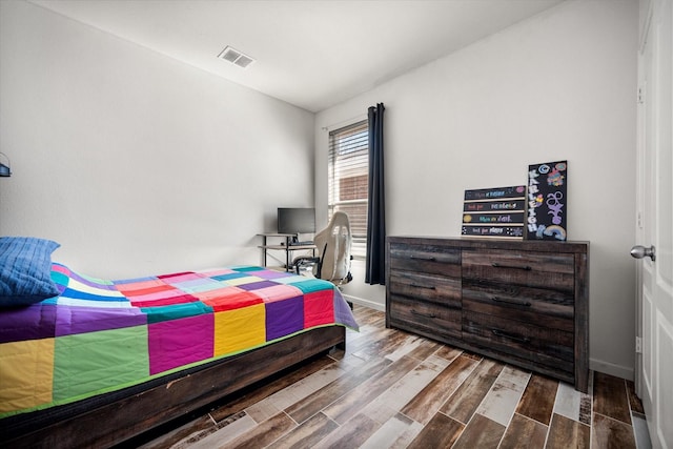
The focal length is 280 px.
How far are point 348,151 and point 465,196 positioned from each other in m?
1.78

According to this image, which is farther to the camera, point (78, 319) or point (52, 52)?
point (52, 52)

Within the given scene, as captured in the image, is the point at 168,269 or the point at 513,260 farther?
the point at 168,269

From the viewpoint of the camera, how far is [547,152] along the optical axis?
225 cm

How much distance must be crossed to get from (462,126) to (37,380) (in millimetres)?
3289

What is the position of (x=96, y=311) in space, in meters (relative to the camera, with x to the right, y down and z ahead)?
(-1.12, 0.41, 1.32)

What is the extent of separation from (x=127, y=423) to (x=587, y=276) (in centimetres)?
261

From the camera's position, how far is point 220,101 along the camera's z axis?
10.9 ft

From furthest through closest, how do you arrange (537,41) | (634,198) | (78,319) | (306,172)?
(306,172) → (537,41) → (634,198) → (78,319)

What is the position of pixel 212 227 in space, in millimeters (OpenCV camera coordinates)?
(-1431, 37, 3279)

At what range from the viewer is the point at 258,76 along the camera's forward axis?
330 cm

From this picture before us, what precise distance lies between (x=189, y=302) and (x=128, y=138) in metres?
1.96

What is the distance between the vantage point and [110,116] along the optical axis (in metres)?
2.60

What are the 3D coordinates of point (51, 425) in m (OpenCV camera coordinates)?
(-1.11, 0.78, 1.10)

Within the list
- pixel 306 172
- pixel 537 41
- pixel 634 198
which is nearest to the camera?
pixel 634 198

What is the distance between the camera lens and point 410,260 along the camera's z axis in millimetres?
2643

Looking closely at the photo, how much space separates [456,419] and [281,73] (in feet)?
11.5

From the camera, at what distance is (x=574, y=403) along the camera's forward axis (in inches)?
64.7

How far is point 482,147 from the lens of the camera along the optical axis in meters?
2.62

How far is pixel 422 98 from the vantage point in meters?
3.06

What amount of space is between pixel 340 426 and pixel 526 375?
1.36 m

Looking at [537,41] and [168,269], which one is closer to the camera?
[537,41]

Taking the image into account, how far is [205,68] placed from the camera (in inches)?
124
